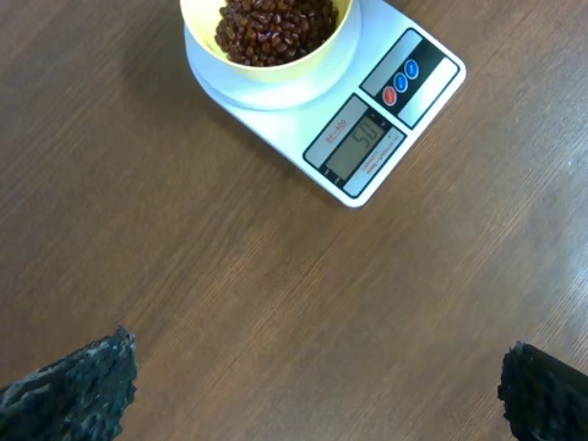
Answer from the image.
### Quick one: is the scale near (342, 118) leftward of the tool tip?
No

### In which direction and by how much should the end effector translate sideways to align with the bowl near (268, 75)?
Best guess: 3.8 centimetres to the left.

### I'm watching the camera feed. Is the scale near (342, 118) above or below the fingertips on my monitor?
The scale near (342, 118) appears above the fingertips in the camera image.

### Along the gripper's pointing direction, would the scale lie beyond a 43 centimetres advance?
No

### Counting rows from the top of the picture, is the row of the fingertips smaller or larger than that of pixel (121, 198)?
The row number is larger for the fingertips.

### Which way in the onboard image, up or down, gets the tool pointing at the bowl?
Go up to aim at the bowl.

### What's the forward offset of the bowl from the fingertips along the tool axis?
21.9 centimetres forward.

